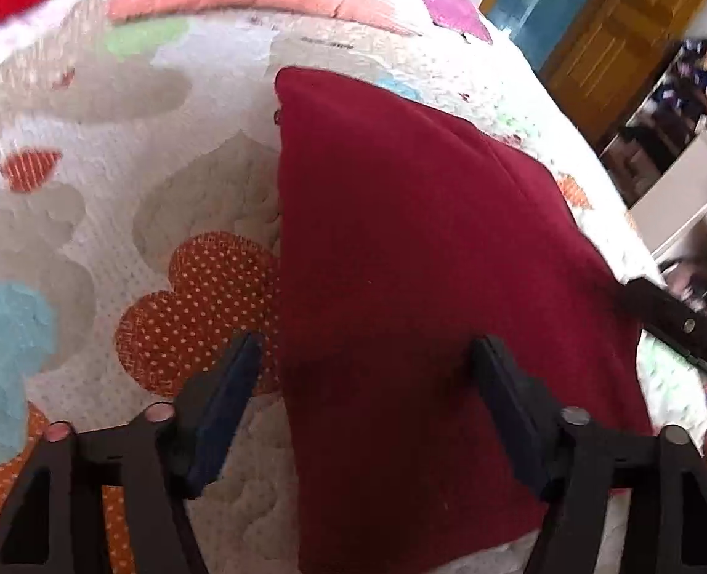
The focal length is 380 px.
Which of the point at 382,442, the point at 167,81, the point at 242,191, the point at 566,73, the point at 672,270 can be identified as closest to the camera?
the point at 382,442

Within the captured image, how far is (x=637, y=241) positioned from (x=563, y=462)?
1.357 ft

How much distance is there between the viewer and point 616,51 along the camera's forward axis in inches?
68.12

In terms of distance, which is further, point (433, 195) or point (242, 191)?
point (242, 191)

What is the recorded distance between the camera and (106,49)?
0.771 feet

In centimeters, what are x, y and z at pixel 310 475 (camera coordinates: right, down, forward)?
(-1.5, 6.3, 11.5)

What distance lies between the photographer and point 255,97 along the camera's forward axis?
25.9 centimetres

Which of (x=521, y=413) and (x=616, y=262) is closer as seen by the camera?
(x=521, y=413)

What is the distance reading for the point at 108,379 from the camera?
0.129m

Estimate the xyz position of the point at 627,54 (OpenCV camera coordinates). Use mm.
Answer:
(1801, -1471, 1635)

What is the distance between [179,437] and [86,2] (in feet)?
1.532

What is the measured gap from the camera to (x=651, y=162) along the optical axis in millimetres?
1464

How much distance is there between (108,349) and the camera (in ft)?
0.446

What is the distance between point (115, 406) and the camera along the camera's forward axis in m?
0.125

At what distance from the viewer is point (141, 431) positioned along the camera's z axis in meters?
0.070

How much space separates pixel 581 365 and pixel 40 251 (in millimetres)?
260

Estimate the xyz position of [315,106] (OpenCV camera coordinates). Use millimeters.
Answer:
(-21, -97, 186)

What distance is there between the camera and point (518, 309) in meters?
0.140

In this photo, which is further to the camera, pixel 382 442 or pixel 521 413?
pixel 382 442

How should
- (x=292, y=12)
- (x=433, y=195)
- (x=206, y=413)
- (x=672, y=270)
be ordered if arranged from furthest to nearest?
(x=672, y=270) > (x=292, y=12) > (x=433, y=195) > (x=206, y=413)

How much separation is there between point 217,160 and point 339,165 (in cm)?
9.6

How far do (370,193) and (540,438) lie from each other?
0.114 meters

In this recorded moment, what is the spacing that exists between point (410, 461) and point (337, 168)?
122mm
